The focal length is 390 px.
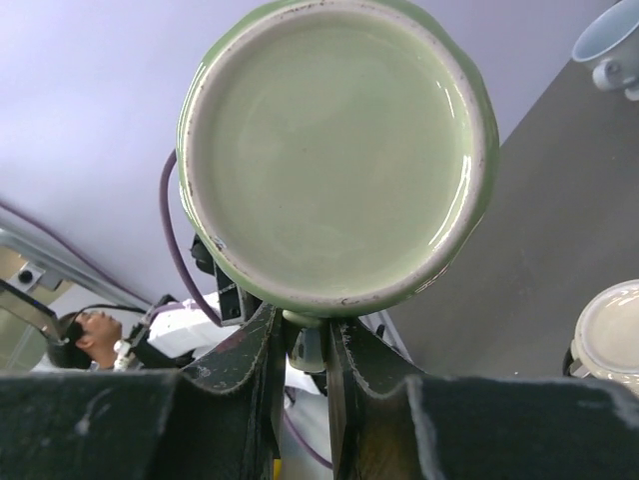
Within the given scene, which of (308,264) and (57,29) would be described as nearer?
(308,264)

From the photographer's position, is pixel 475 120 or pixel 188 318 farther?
pixel 188 318

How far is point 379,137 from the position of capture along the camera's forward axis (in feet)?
0.292

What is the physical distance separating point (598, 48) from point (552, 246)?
0.254 meters

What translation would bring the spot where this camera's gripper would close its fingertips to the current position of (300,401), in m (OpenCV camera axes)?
(-0.038, 0.318, 0.685)

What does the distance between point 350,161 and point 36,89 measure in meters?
0.758

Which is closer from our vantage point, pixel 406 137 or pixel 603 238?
pixel 406 137

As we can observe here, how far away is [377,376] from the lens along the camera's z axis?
7.2cm

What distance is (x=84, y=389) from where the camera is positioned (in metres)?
0.033

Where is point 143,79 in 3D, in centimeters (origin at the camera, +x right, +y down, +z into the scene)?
(-29.2, -27.1, 64.3)

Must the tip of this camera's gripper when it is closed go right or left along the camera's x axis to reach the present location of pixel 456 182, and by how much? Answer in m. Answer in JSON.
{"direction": "right", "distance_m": 0.036}

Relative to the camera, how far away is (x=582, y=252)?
0.437 metres

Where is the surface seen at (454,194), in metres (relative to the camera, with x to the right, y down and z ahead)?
(0.032, -0.011, 0.091)

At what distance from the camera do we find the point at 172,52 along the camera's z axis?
0.633m

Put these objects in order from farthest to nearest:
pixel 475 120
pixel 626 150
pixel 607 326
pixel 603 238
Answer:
pixel 626 150, pixel 603 238, pixel 607 326, pixel 475 120

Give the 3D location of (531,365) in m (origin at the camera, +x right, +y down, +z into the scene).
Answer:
(0.228, 0.131, 0.416)

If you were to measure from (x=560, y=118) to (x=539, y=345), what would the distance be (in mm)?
379

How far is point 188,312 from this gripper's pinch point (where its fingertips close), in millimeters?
393

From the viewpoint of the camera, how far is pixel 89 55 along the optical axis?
2.040ft

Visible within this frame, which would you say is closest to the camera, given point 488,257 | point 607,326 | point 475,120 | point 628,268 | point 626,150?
point 475,120

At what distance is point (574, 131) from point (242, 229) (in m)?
0.623

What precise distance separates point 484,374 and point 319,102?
462 millimetres

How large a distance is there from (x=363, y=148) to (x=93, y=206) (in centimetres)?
75.8

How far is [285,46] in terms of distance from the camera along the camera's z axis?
8.7 cm

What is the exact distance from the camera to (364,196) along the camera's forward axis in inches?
3.61

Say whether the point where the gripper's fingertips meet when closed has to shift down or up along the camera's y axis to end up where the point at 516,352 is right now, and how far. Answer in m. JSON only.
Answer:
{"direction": "down", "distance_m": 0.104}

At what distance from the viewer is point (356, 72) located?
0.087m
